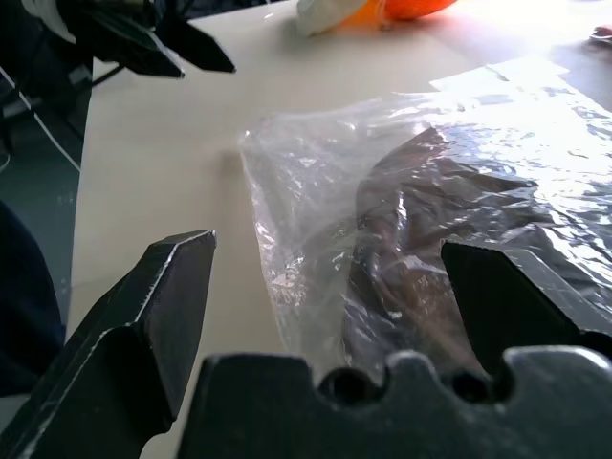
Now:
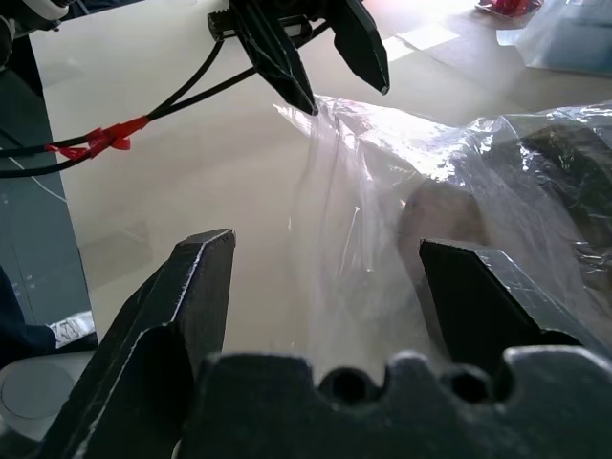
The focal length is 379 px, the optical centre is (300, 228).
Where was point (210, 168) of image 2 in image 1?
[239, 205]
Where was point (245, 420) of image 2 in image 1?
on the gripper
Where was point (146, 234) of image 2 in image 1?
hidden
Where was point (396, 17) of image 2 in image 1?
[485, 45]
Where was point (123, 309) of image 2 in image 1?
on the gripper
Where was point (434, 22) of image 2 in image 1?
[534, 53]
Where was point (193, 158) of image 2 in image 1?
[221, 189]
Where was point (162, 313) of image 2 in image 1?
on the gripper
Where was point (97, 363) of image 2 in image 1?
on the gripper
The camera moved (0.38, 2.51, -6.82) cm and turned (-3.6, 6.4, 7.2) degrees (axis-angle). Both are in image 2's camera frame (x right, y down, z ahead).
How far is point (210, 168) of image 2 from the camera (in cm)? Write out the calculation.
In image 1: (239, 205)
Lens distortion: small
Without the rotation = (239, 205) rotated by (3.6, -6.4, -7.2) degrees = (190, 191)
Parallax in y = 191 - 168 = 23 px
Pixels from centre = 191 - 228 = -37 px
Depth = (focal length × move down - pixels from centre × move ahead) / parallax = (379 × 2.51 - (-37) × (-6.82)) / 23 = (951.29 - 252.34) / 23 = 698.95 / 23 = 30.4 cm
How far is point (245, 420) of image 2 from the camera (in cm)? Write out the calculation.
In image 1: it moves with the camera, so can't triangulate
Depth by eye ≈ 4.5 cm
